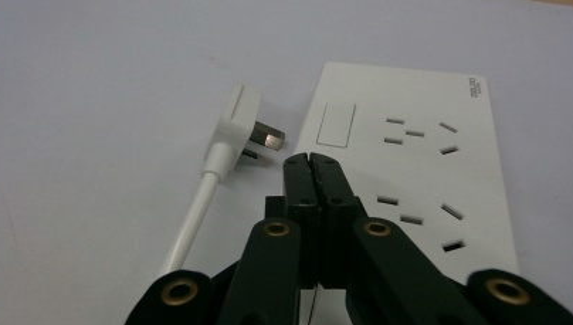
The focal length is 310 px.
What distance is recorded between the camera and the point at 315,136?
0.14 metres

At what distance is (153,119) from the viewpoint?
0.642 ft

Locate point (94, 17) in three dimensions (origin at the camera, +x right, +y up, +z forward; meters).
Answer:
(-0.188, 0.141, 0.294)

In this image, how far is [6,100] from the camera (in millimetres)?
223

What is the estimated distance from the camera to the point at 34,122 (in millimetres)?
205

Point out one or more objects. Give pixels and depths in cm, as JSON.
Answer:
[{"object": "power strip", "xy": [423, 159], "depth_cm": 13.1}, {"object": "white plug", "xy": [240, 127], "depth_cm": 14.0}]

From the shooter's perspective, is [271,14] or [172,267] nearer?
[172,267]

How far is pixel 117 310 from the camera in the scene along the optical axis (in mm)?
126

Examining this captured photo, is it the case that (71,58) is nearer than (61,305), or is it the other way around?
(61,305)

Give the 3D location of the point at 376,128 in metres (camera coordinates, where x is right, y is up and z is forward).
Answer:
(0.042, 0.016, 0.143)

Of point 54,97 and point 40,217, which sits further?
point 54,97

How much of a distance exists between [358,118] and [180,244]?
0.322ft

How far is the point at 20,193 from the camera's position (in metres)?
0.17

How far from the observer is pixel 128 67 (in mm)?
235

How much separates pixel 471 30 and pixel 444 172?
0.529 ft

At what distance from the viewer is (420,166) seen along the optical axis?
0.422 ft

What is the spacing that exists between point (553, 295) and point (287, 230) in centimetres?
11.7

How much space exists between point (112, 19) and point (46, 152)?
168 mm
